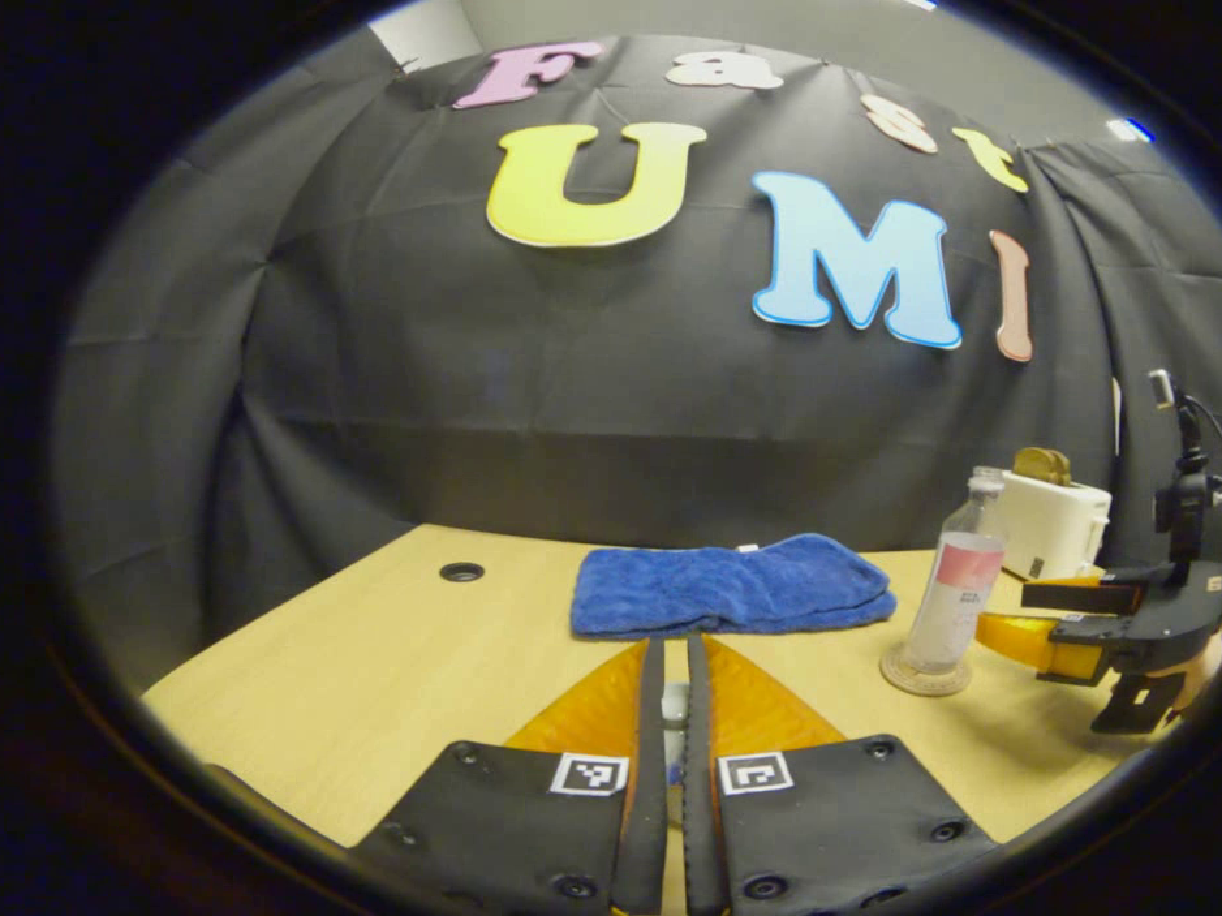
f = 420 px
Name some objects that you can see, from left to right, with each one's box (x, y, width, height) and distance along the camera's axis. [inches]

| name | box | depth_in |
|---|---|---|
| yellow letter U | [487, 122, 219, 124] | 20.2 |
| blue towel | [572, 534, 324, 104] | 17.4 |
| blue letter M | [753, 172, 208, 177] | 22.1 |
| clear plastic bottle | [882, 466, 125, 228] | 10.0 |

